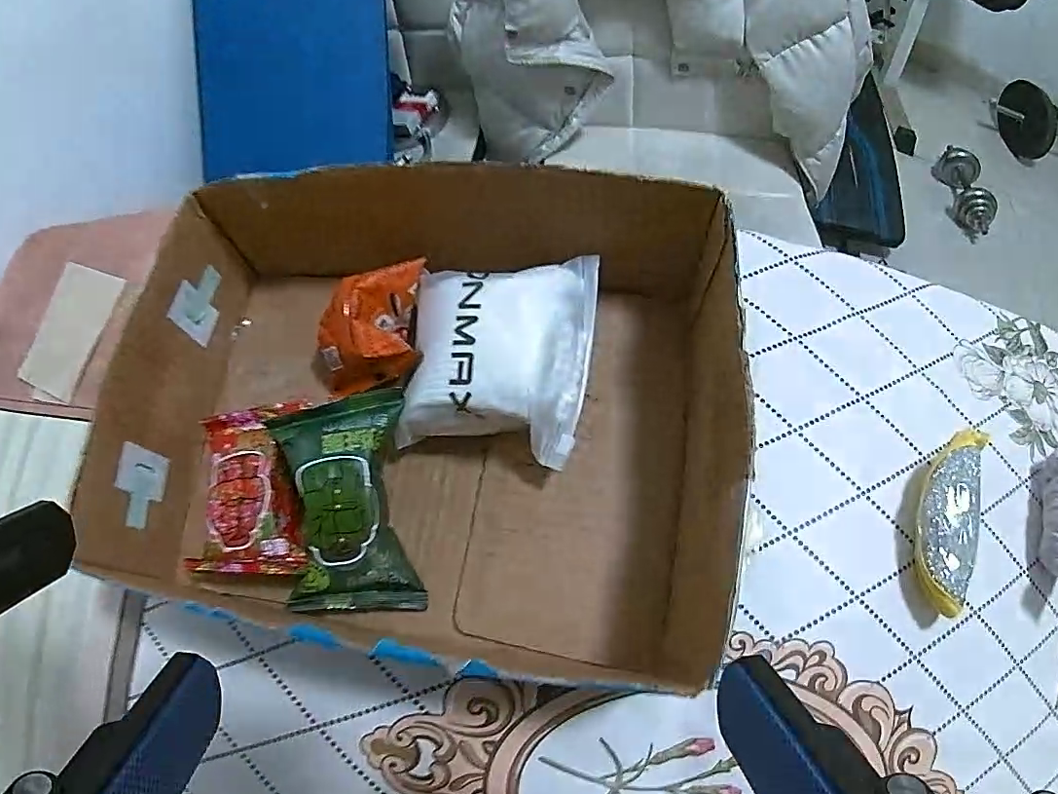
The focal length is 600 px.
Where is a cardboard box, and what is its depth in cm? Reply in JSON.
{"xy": [725, 450], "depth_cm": 25.7}
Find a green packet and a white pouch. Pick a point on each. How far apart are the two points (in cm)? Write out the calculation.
Green packet: pixel (347, 499), depth ≈ 31.3 cm
White pouch: pixel (506, 353), depth ≈ 31.0 cm
Gap in the image plane ≈ 11.3 cm
Depth gap = 31.3 - 31.0 = 0.3 cm
Straight-line distance = √(gap in the image plane² + depth gap²) = √(11.3² + 0.3²) = 11.3 cm
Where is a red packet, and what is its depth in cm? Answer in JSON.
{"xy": [243, 504], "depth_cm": 33.3}
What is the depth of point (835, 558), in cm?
31.5
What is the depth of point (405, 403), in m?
0.334
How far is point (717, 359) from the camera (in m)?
0.283
